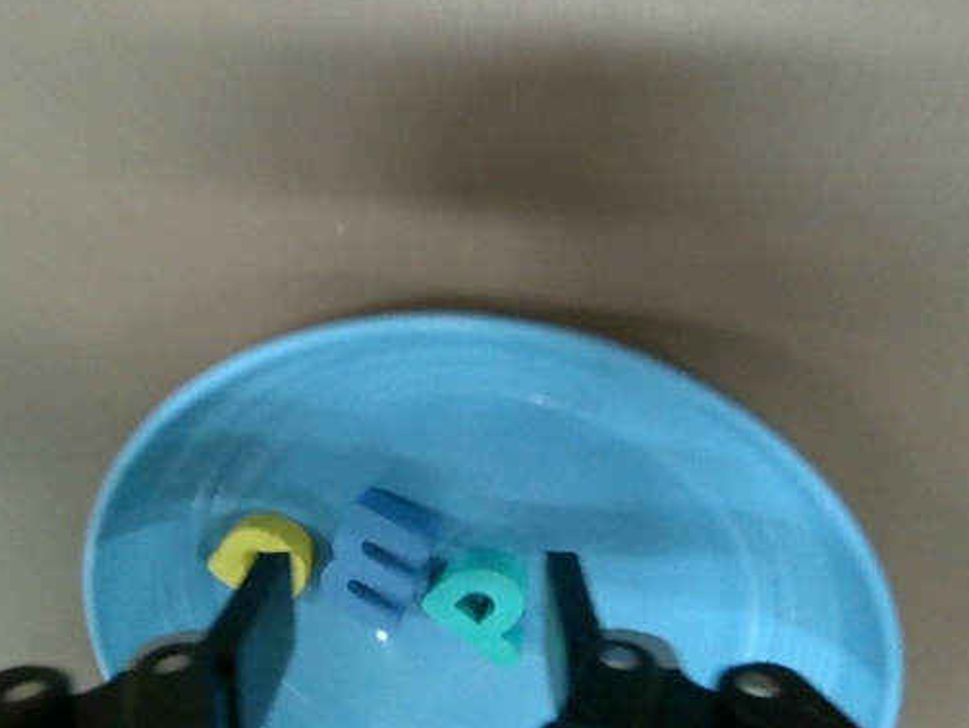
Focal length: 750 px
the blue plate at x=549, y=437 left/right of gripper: right
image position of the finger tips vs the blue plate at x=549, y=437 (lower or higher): lower
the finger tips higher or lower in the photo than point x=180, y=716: higher
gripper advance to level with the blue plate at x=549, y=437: 0.014 m
